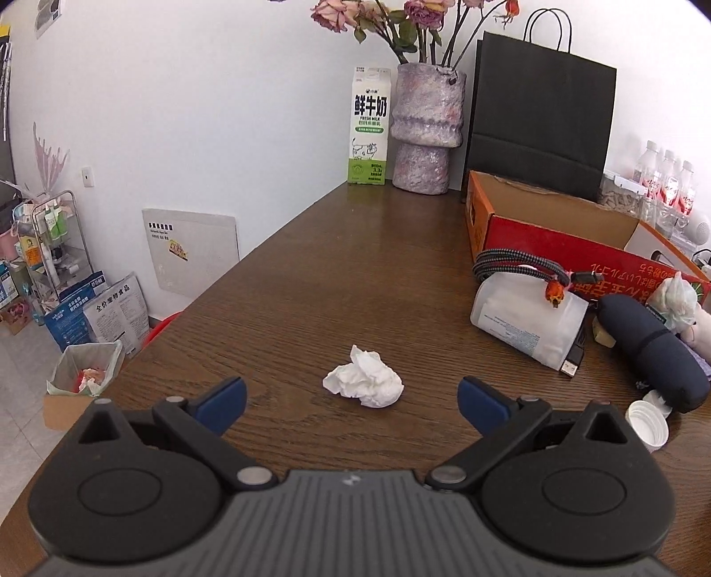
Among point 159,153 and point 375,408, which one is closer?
point 375,408

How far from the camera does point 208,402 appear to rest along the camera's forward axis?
10.0 cm

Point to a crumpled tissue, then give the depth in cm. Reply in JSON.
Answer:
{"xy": [365, 377], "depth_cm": 18.1}

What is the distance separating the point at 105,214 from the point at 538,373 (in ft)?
4.743

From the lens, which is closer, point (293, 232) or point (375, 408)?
point (375, 408)

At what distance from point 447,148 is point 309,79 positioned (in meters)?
0.346

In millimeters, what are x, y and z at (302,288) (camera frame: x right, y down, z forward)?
(-44, -8, 291)

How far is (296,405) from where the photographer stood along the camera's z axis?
185mm

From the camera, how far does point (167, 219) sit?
92.5cm

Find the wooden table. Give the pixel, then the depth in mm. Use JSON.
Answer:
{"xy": [311, 266], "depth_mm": 323}

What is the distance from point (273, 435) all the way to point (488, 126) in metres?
0.547

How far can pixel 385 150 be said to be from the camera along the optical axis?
57.0cm

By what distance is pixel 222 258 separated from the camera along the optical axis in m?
0.937

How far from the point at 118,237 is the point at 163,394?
4.042ft

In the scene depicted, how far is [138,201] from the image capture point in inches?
36.75

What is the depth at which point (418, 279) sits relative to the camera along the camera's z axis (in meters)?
0.311

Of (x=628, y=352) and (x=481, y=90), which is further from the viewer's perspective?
(x=481, y=90)

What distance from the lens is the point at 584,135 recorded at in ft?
1.354

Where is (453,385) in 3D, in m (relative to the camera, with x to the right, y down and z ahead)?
(0.064, 0.057, 0.201)
